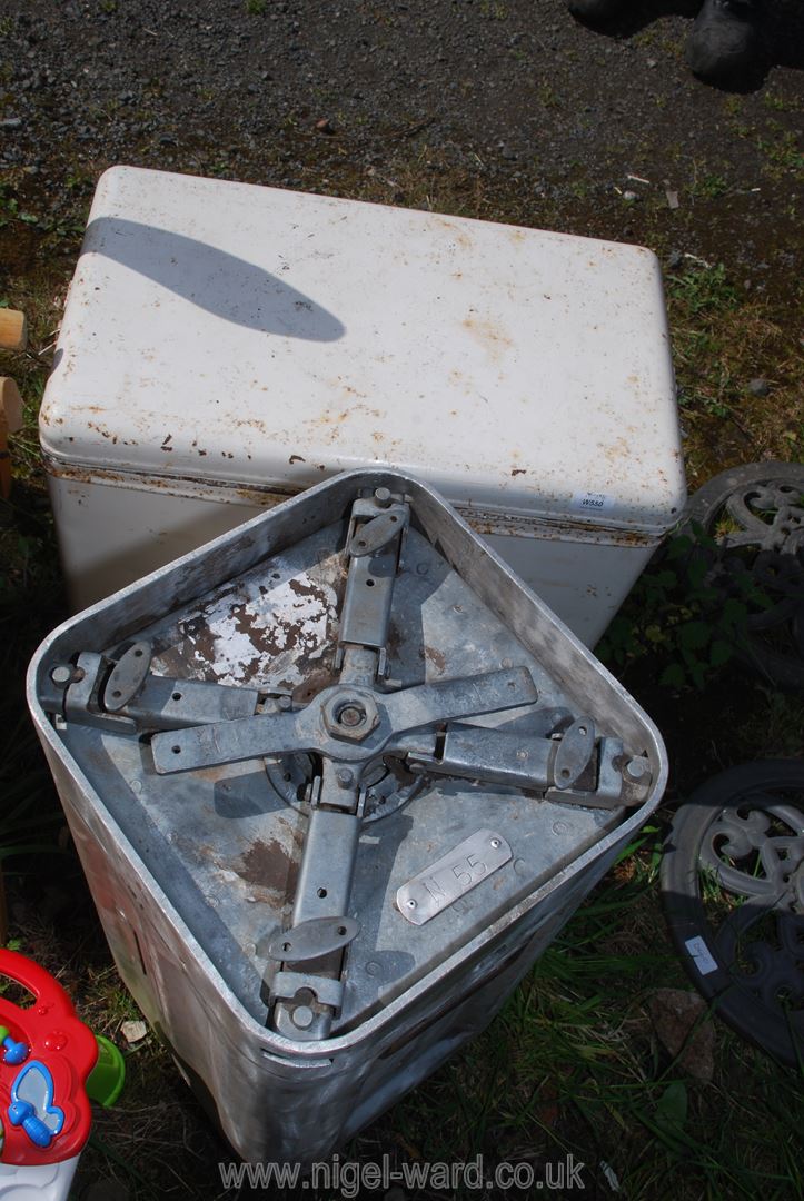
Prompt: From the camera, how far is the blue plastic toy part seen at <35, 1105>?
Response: 97 centimeters.

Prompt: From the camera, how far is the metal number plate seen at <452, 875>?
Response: 100 centimeters.

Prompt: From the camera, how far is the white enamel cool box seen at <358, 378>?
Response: 121 centimeters.

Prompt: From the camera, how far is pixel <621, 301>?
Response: 131 centimeters.

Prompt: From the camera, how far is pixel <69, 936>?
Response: 135 centimeters.

